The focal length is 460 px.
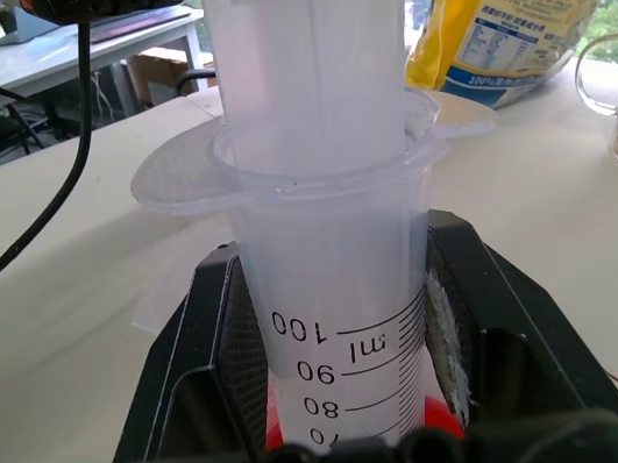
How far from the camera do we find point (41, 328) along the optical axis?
11.00 inches

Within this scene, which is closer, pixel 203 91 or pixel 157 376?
pixel 157 376

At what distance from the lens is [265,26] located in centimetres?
6.1

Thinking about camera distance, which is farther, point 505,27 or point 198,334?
point 505,27

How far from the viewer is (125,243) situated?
1.112ft

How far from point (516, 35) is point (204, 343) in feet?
1.357

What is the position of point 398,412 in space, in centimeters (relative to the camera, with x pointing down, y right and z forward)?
(3.6, 1.8, 9.3)

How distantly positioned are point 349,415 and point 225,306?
3.6 cm

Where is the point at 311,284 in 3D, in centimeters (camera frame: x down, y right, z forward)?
(0.8, 0.0, 7.4)

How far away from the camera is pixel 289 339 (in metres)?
0.082

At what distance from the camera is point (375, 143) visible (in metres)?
0.069

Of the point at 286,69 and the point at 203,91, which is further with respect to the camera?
the point at 203,91

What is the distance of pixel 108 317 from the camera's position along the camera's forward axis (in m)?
0.284

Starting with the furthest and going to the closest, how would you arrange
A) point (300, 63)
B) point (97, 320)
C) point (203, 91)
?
point (203, 91), point (97, 320), point (300, 63)

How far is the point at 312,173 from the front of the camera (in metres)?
0.068

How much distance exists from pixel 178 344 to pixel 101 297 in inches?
10.32

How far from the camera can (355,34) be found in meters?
0.062

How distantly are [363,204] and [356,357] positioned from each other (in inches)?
1.16

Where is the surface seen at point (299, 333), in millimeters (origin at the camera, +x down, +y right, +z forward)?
(18, -2, 80)

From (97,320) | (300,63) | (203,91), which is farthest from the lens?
(203,91)

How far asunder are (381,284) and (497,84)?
411 mm

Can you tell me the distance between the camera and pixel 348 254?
0.071m

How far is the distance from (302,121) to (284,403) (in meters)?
0.058
